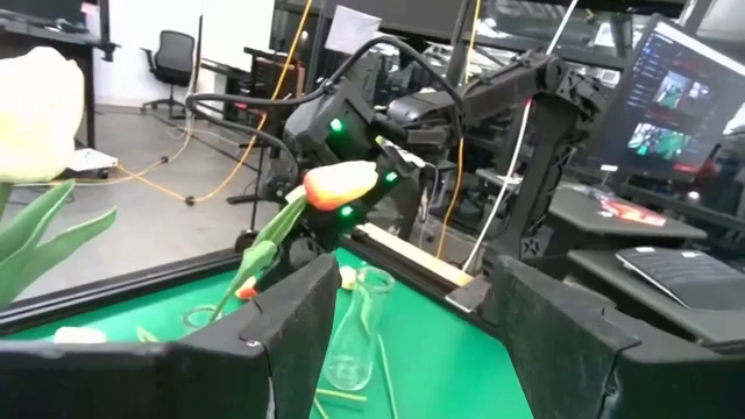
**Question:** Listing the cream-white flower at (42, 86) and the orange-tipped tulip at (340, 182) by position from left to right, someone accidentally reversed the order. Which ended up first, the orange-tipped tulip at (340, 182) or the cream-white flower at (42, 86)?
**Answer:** the orange-tipped tulip

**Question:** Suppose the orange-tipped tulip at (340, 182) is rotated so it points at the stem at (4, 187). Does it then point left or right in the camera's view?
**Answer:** left

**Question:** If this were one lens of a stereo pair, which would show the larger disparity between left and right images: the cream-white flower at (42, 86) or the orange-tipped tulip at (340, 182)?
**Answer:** the cream-white flower

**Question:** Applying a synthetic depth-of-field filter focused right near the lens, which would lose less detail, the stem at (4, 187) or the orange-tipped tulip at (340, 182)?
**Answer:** the stem

